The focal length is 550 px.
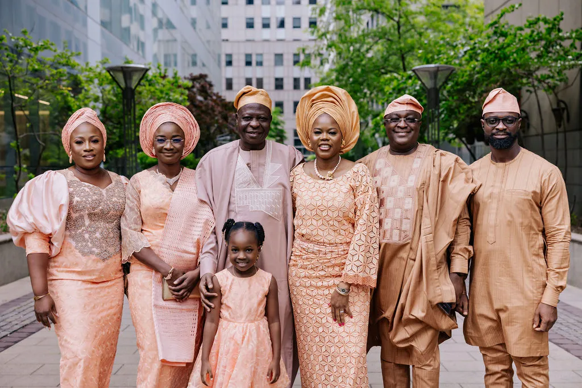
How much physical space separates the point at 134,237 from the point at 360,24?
16003mm

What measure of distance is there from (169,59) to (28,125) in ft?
47.2

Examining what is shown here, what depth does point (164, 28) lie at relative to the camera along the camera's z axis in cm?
2447

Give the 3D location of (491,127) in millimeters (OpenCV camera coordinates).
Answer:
(1247, -414, 3410)

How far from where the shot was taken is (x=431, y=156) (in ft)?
11.5

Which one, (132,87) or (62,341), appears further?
(132,87)

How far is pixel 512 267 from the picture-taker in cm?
331

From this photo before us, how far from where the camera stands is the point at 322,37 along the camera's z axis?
17.9 m

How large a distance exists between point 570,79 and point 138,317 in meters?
11.4

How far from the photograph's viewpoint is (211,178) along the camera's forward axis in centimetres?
358

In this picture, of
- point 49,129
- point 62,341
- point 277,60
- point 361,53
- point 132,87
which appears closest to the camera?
point 62,341

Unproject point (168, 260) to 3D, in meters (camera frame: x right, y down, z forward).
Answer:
(-0.77, 0.42, 3.43)

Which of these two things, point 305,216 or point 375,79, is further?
point 375,79

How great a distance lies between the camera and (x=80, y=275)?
330cm

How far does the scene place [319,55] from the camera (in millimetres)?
18953

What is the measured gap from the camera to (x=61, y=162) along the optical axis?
1347 centimetres

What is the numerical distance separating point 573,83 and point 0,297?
11547mm

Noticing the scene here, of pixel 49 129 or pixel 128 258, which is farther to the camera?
pixel 49 129

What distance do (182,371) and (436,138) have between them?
23.8 ft

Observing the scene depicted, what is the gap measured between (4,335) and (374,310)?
4456mm

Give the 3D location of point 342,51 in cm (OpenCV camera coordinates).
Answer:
(163, -451, 1739)

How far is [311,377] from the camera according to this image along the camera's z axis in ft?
11.1

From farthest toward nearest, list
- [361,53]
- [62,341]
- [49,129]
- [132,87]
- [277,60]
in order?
[277,60] > [361,53] > [49,129] > [132,87] > [62,341]
